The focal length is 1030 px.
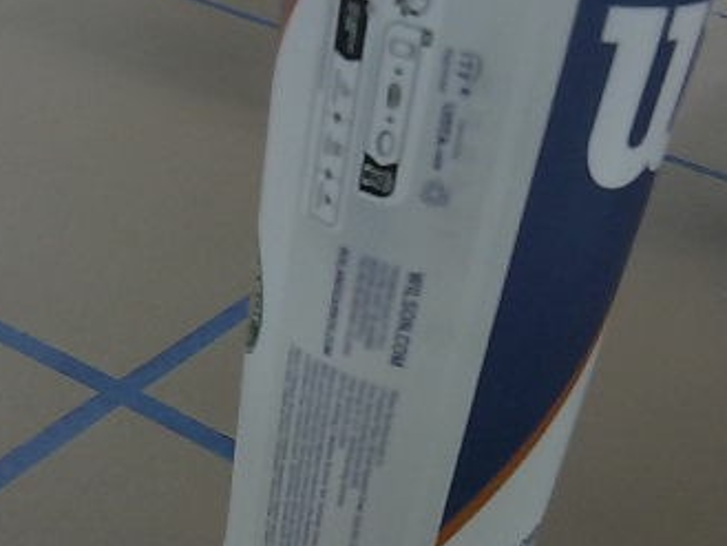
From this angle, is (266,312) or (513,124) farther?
(266,312)

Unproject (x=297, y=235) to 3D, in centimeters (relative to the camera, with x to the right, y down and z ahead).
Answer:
(-1.2, -0.7, 18.7)

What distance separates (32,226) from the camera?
1.493ft

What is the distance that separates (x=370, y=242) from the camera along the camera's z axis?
0.579ft

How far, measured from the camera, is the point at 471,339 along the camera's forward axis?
0.18 m

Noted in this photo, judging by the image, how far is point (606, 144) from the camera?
16.7cm

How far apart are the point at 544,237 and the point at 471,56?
0.111ft

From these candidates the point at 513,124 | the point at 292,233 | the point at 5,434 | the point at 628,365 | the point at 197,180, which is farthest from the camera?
the point at 197,180

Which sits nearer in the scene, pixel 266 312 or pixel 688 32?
pixel 688 32

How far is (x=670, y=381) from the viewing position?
1.389 feet

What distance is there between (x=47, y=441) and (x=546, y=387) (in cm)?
20.4

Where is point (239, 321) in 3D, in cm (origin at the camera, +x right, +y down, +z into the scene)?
(-5.0, 2.0, 41.6)

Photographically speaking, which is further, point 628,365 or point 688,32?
point 628,365

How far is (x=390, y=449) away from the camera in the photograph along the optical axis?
7.66 inches

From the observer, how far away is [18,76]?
59.9 cm

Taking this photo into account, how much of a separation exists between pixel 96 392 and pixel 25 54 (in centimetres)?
33.8

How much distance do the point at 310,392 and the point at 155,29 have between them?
21.75 inches

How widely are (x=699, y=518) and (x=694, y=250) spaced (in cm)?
21.3

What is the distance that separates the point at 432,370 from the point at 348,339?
1.6cm

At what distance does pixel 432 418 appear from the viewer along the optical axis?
19.0 cm

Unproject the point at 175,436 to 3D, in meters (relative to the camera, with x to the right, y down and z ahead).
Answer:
(-0.064, 0.056, 0.348)

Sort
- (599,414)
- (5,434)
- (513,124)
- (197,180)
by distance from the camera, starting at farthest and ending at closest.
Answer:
(197,180) → (599,414) → (5,434) → (513,124)

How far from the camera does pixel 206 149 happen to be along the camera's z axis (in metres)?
0.55
